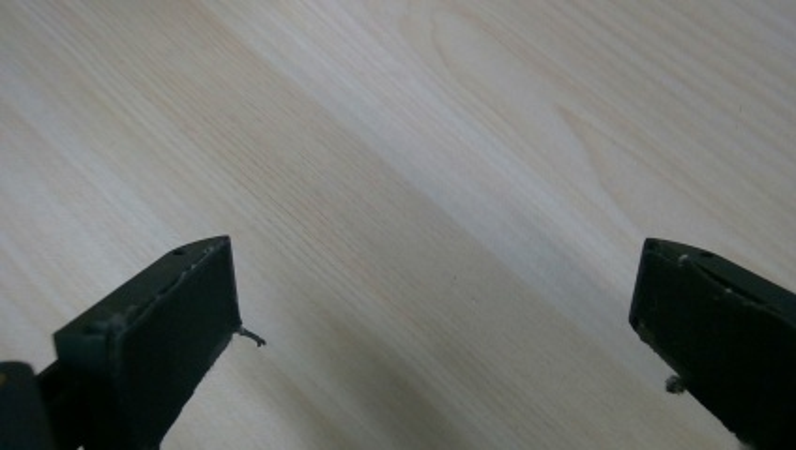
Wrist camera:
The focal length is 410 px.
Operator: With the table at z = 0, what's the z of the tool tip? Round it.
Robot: The tool tip's height over the table is 4 cm.
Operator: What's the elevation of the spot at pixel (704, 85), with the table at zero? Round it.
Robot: Relative to the table, the height of the spot at pixel (704, 85) is 0 cm.
